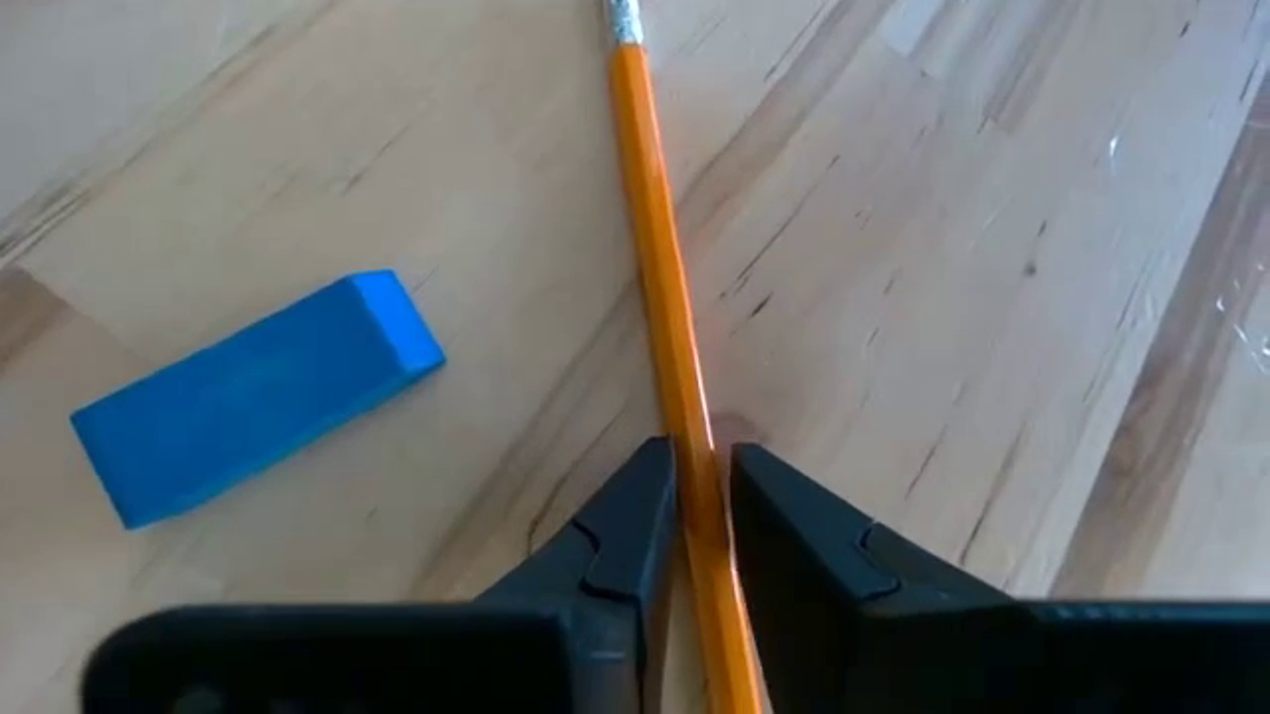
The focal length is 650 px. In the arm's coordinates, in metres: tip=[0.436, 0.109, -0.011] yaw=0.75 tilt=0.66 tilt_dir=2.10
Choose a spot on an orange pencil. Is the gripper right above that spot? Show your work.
Orange pencil: at (707, 526)
Going straight down, the gripper lands at: (709, 466)
Gap right in the image ~ -0.003 m
Gap up in the image ~ -0.009 m
Image right, in the arm's axes = (cos(yaw), sin(yaw)) = (cos(0.75), sin(0.75)) = (0.732, 0.682)
Image up, in the arm's axes = (-sin(yaw), cos(yaw)) = (-0.682, 0.732)
Move = gap right * image right + gap up * image up = -0.003 * (0.732, 0.682) + (-0.009) * (-0.682, 0.732) = (0.004, -0.009) m
Target = tip + move = (0.436, 0.109) + (0.004, -0.009) = (0.440, 0.100) m
Distance to move = sqrt(0.004**2 + (-0.009)**2) = 0.010 m
Lined up (within 0.02 m)? 0.010 < 0.02, so yes
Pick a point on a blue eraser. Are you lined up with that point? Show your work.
Blue eraser: at (231, 407)
Going straight down, the gripper lands at: (709, 466)
Gap right in the image ~ -0.070 m
Gap up in the image ~ 0.005 m
Image right, in the arm's axes = (cos(yaw), sin(yaw)) = (cos(0.75), sin(0.75)) = (0.732, 0.682)
Image up, in the arm's axes = (-sin(yaw), cos(yaw)) = (-0.682, 0.732)
Move = gap right * image right + gap up * image up = -0.070 * (0.732, 0.682) + 0.005 * (-0.682, 0.732) = (-0.055, -0.044) m
Target = tip + move = (0.436, 0.109) + (-0.055, -0.044) = (0.381, 0.065) m
Distance to move = sqrt((-0.055)**2 + (-0.044)**2) = 0.070 m
Lined up (within 0.02 m)? 0.070 >= 0.02, so no
